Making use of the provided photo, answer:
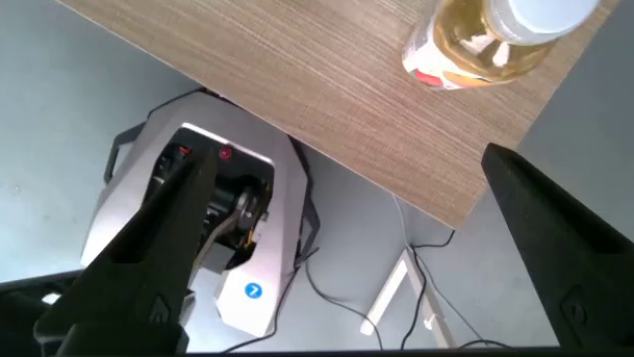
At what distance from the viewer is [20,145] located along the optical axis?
113.0 cm

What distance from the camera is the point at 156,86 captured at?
1076 millimetres

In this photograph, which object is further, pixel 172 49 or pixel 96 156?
pixel 96 156

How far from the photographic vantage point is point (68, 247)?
1.190 m

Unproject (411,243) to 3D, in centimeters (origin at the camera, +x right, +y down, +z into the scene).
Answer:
(31.2, 21.2, 112.4)

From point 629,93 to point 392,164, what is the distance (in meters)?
1.129

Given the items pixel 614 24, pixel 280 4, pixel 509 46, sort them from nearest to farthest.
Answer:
pixel 509 46, pixel 280 4, pixel 614 24

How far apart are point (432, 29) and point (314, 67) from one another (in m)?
0.148

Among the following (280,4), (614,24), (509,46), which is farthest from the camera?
(614,24)

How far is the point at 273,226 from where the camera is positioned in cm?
86.2

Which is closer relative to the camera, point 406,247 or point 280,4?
point 280,4

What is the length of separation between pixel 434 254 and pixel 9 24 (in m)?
1.537

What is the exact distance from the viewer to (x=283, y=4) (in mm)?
319

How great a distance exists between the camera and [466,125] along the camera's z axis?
33.0 cm

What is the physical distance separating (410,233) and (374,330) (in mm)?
370

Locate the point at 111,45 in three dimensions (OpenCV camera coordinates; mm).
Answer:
(-641, -417, 1059)

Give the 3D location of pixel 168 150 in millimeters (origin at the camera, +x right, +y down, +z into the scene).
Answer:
(-370, -70, 849)

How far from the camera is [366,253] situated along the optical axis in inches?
44.84

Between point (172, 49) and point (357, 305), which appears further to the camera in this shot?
point (357, 305)

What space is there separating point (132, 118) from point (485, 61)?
3.775 ft

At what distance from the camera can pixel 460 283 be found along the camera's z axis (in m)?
1.143

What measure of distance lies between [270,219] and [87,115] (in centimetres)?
73.6

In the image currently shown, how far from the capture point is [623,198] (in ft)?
3.508
